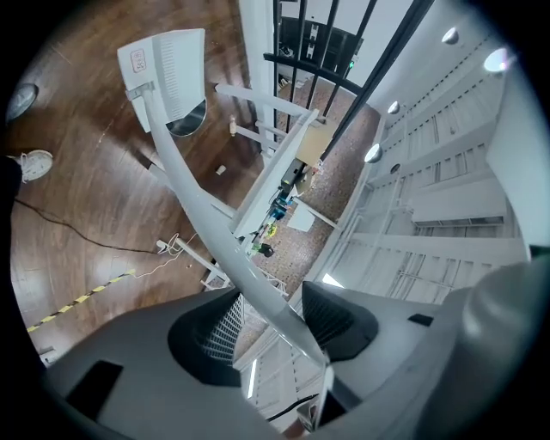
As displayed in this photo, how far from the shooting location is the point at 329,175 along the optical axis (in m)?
3.546

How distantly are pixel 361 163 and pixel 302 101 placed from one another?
2.915 metres

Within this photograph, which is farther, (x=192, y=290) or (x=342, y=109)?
(x=342, y=109)

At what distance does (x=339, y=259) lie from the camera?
11.429ft

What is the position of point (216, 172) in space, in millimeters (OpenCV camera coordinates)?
(-631, -506, 1289)

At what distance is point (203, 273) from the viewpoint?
8.859 ft

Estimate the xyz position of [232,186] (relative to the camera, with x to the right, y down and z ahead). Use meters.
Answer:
(-0.621, -0.474, 1.831)

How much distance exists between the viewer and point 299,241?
352.3cm

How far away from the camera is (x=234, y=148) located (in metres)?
1.327

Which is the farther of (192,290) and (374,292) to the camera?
(192,290)

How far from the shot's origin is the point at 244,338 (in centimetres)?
340.1

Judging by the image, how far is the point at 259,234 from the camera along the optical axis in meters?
1.434

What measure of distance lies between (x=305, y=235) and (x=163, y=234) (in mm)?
3168

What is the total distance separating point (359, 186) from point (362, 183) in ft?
0.467

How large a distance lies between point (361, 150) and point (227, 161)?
442.6 centimetres

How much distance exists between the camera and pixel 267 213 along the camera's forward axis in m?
1.169

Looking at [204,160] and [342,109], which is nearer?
[204,160]

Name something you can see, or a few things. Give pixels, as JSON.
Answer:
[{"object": "slim white handle", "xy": [206, 215]}]
